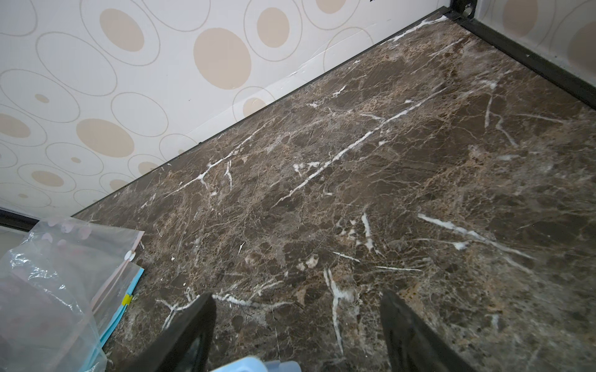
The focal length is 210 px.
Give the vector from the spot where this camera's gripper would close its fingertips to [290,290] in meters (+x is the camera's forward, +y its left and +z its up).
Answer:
(0.141, 0.009, -0.061)

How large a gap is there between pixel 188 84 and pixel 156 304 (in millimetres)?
376

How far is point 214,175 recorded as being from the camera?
0.402 metres

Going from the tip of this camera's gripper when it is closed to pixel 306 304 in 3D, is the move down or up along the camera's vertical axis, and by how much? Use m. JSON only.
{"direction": "down", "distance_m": 0.068}

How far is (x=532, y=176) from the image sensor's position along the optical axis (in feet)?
0.628

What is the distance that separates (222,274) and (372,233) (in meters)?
0.205

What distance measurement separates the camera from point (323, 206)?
269mm

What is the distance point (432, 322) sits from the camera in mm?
174

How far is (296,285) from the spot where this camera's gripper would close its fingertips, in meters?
0.151

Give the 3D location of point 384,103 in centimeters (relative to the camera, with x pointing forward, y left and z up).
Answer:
(30.8, -12.9, 11.3)

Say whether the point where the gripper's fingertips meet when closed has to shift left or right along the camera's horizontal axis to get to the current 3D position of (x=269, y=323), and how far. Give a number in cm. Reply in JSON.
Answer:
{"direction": "left", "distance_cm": 3.1}

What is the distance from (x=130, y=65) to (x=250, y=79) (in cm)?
21.6

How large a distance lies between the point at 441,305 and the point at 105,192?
80.4 cm

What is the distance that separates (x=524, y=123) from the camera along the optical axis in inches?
8.46

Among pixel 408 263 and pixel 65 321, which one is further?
pixel 65 321

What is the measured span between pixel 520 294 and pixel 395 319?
159 mm

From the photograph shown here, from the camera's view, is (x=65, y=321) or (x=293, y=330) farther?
(x=65, y=321)

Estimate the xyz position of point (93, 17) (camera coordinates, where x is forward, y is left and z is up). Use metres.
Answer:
(0.326, 0.319, 0.245)

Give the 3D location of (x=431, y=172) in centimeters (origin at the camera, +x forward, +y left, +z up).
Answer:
(23.2, -15.0, 1.3)

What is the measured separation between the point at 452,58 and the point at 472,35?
0.151 feet

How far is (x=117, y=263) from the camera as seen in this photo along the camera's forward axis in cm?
35.8

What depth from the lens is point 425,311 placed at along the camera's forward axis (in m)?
0.179

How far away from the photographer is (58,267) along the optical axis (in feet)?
1.204

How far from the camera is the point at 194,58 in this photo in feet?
1.284

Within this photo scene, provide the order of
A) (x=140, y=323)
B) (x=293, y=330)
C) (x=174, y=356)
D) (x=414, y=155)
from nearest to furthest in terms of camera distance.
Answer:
1. (x=174, y=356)
2. (x=293, y=330)
3. (x=414, y=155)
4. (x=140, y=323)

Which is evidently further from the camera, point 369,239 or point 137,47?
point 137,47

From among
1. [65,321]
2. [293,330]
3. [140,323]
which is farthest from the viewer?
[65,321]
